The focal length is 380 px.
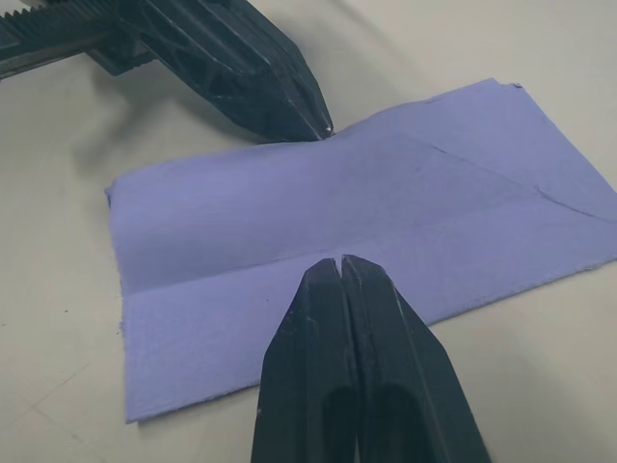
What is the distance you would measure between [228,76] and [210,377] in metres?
0.08

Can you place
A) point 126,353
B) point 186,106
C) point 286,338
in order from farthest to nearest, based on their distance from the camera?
point 186,106 → point 126,353 → point 286,338

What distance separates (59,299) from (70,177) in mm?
43

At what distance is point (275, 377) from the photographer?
6.1 cm

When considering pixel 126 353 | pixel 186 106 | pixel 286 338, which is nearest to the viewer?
pixel 286 338

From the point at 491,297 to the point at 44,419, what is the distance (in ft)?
0.38

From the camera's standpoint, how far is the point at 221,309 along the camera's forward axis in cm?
9.5

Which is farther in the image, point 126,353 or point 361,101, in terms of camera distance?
point 361,101

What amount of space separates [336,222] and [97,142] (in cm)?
9.0

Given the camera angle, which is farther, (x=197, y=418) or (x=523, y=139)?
(x=523, y=139)

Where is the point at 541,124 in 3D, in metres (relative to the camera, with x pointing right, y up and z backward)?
(0.079, 0.036, -0.128)

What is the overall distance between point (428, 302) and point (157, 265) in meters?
0.07

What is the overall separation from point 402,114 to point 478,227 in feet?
0.17

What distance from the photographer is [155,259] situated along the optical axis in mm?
99

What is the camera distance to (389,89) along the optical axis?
0.482 feet

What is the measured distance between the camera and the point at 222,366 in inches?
3.40

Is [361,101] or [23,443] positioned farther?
[361,101]

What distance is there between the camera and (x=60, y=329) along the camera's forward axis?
100mm

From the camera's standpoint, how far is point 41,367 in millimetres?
95

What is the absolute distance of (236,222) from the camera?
105mm

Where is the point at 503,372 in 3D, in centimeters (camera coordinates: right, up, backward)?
(5.2, -3.8, -10.0)

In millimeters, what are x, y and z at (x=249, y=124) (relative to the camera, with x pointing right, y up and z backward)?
(-20, 35, -126)

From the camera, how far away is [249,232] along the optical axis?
105 millimetres
